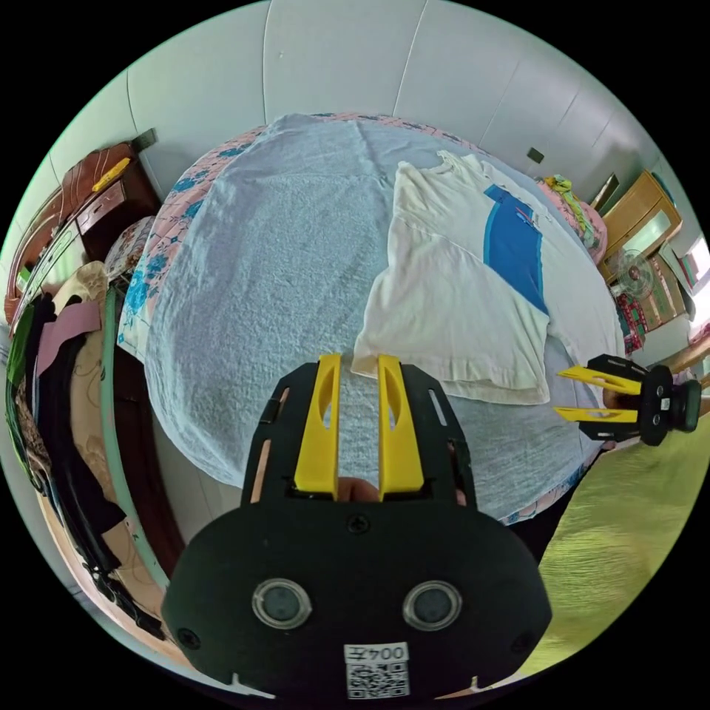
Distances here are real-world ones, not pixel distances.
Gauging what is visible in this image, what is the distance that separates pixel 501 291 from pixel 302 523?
1.301 ft

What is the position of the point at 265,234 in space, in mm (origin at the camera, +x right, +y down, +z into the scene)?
(-142, -194, 268)

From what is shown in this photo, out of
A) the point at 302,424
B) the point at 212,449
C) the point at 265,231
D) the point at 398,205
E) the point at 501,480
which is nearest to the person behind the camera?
the point at 302,424

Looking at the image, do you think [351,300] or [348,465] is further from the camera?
[351,300]

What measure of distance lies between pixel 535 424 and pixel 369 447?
0.875 ft

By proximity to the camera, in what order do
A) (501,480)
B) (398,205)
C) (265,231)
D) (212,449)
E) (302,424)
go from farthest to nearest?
(398,205), (265,231), (501,480), (212,449), (302,424)

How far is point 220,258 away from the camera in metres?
0.24

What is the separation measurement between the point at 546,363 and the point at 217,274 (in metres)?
0.54

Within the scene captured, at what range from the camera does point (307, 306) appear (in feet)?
0.80

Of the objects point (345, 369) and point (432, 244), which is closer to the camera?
point (345, 369)

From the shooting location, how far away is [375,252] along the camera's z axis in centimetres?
28.2

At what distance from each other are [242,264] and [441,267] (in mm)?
289

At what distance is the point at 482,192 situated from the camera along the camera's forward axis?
40.9 cm

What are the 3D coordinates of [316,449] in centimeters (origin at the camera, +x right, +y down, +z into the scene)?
(-1.5, 3.2, 7.0)

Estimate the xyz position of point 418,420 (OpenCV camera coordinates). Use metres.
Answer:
(0.024, 0.024, 0.081)

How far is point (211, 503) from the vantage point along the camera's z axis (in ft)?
2.92

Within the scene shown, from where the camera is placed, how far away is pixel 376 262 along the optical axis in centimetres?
27.7

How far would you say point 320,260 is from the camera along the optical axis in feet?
0.88

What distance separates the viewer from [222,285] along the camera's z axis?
0.23m

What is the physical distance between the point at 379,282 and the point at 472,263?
7.36 inches

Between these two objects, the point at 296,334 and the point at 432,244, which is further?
the point at 432,244

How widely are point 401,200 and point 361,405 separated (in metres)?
0.38

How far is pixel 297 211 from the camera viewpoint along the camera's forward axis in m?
0.29
